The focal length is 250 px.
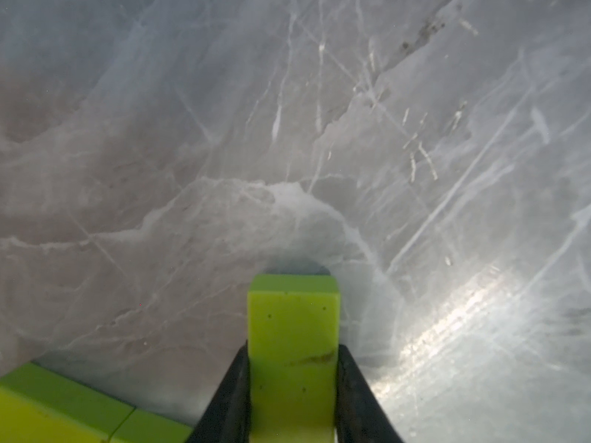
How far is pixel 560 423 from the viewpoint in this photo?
8.8 centimetres

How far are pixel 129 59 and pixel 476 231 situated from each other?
14.0 cm

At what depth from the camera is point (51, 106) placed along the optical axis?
0.338 feet

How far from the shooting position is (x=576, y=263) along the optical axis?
8.1 cm

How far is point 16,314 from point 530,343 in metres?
0.217

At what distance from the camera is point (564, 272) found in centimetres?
8.2

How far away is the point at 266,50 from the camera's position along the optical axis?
8.7 cm

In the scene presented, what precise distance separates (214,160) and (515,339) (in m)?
0.123

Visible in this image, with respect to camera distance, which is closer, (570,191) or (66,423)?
(570,191)

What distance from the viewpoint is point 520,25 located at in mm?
75

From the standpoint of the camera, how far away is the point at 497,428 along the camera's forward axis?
0.300 feet

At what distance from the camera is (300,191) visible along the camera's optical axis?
9.1 centimetres

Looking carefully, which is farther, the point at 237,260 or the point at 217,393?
the point at 237,260

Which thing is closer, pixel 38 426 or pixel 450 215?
pixel 450 215

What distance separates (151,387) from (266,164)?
0.347 feet

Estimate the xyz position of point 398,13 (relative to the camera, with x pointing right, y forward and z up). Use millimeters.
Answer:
(33, 80, 63)

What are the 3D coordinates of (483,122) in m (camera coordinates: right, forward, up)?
(0.060, 0.080, 0.030)

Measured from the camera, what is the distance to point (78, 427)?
101 mm

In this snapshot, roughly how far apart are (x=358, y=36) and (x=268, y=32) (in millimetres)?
31

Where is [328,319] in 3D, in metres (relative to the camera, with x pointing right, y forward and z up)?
(0.011, 0.080, -0.029)

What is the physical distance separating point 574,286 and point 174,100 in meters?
0.151
